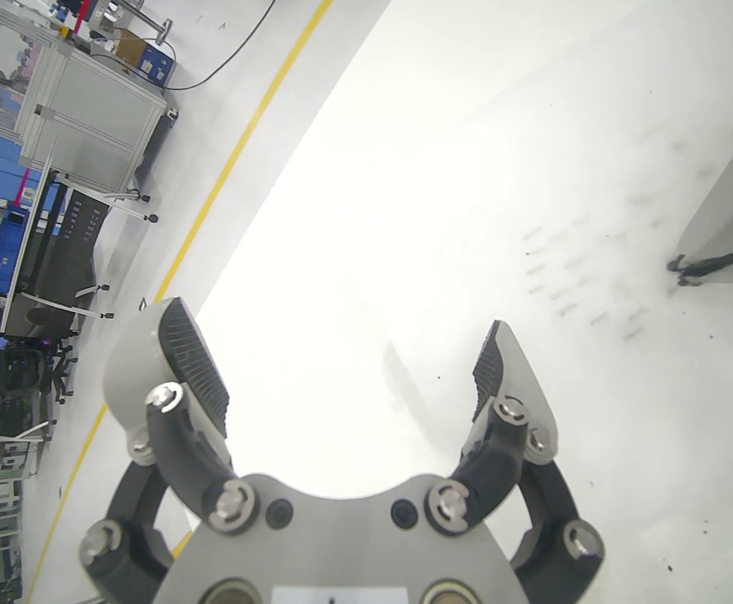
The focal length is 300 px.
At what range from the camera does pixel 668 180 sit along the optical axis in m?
0.158

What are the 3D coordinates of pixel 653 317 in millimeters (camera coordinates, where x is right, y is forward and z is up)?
(150, 155, -8)

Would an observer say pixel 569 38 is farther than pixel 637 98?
Yes

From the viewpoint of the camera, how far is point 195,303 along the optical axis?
1.743 meters

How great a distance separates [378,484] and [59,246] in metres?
2.993

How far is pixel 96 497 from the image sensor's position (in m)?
2.212

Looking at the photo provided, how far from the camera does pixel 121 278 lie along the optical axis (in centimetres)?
248.4

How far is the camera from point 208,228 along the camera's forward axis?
177.7 cm

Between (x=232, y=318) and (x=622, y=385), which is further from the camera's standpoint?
(x=232, y=318)

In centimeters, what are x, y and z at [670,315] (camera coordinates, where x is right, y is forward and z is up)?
(15.7, 15.1, -0.7)

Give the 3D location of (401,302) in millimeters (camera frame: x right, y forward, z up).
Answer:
(27, 232, 0)

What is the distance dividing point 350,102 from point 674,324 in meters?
0.306

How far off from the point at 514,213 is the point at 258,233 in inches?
10.28

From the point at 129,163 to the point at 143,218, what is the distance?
1.965ft

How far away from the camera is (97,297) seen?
281.2cm

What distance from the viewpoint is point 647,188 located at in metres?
0.162

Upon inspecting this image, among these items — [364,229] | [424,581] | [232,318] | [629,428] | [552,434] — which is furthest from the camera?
[232,318]

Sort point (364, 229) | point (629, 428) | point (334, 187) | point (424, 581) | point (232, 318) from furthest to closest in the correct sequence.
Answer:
point (232, 318), point (334, 187), point (364, 229), point (629, 428), point (424, 581)

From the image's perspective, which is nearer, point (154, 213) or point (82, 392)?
point (154, 213)

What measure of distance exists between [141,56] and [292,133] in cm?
224.3

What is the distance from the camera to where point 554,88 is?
0.196 metres

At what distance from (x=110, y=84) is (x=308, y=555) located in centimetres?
307.9

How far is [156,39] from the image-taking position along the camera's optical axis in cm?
278.8
